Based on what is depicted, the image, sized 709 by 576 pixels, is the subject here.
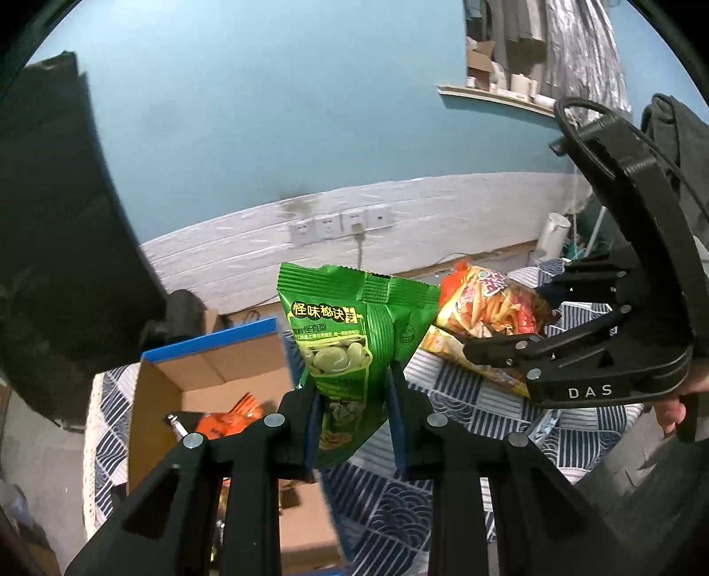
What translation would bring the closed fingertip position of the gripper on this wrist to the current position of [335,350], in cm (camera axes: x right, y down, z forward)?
(-0.6, -1.5, -2.8)

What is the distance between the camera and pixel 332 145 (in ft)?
2.260

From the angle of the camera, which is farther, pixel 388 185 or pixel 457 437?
pixel 388 185

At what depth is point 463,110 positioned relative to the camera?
678 mm

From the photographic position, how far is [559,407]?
0.088 m

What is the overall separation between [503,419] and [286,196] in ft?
2.529

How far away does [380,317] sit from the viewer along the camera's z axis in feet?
0.375

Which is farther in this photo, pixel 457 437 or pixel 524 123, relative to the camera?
pixel 524 123

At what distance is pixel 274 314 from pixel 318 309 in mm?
952

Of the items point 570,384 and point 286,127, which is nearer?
point 570,384

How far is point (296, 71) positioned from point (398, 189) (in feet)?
1.634

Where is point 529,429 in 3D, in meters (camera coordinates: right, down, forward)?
(0.252, 0.186, 0.294)

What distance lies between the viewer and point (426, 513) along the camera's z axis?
0.231m

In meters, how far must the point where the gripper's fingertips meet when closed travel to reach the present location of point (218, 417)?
0.220

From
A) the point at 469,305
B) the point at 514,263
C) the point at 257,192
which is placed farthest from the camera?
the point at 514,263

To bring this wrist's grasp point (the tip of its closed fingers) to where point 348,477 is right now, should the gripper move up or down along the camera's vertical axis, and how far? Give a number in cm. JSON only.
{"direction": "down", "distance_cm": 18.9}

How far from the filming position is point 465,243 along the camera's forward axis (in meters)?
1.072

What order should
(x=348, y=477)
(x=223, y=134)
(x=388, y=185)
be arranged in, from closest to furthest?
(x=348, y=477)
(x=223, y=134)
(x=388, y=185)

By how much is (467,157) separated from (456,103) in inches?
8.27

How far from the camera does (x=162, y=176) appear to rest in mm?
584

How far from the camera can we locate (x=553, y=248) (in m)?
0.998

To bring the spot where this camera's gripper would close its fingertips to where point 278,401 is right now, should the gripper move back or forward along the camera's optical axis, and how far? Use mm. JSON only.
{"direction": "forward", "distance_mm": 242}

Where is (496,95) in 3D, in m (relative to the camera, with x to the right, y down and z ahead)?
(0.496, -0.700, 0.640)

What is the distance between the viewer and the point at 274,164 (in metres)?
0.681

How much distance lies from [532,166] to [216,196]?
47.85 inches

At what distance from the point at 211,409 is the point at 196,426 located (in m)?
0.148

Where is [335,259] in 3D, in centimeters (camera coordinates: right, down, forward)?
(-6.1, -13.8, 96.1)
